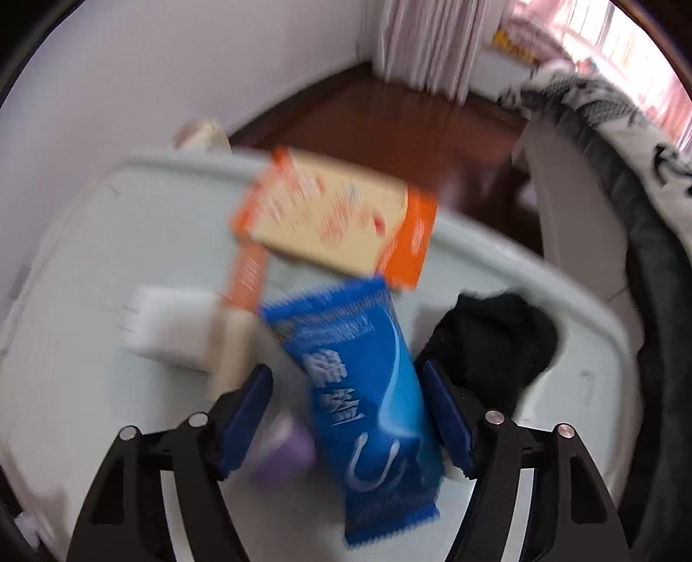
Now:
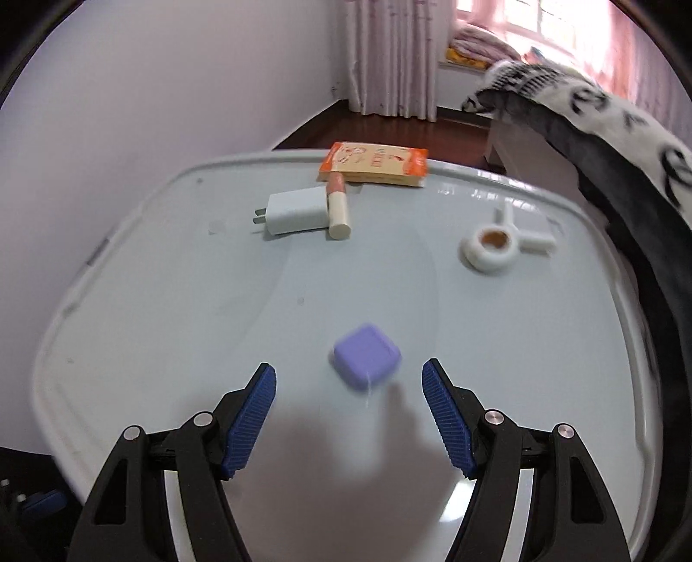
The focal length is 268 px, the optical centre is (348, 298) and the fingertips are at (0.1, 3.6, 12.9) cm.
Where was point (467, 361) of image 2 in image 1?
out of view
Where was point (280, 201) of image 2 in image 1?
[149, 313]
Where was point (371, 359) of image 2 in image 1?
out of view
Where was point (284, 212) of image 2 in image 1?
[148, 340]
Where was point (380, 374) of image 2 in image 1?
out of view
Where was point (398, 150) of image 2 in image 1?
[385, 198]
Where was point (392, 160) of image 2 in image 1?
[365, 228]
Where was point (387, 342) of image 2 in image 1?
out of view
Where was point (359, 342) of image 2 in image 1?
out of view
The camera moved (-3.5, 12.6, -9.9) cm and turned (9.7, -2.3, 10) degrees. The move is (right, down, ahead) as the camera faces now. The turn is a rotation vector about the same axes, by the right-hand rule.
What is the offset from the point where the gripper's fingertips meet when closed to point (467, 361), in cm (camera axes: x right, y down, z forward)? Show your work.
Match in image 1: out of view, so can't triangulate
Depth by eye: about 14.5 cm
Right of the camera: about 7.1 cm
Down from the camera: about 3.7 cm
Offset = (right, down, depth) - fingertips = (7.1, 3.7, 14.5) - (0.1, 3.6, 12.9) = (7.0, 0.1, 1.6) cm
Between the fingers? no
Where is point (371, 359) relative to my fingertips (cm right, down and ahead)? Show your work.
Match in image 1: out of view, so can't triangulate
Depth by eye: about 13.9 cm
Right of the camera = (x - centre x) * depth / focal length = (371 - 348) * 13.9 / 268 = 1.2 cm
Down from the camera = (y - centre y) * depth / focal length = (359 - 298) * 13.9 / 268 = 3.2 cm
Offset = (right, down, depth) - fingertips = (1.2, 3.2, 13.9) - (0.1, 3.6, 12.9) = (1.1, -0.4, 1.0) cm
Between the fingers? maybe
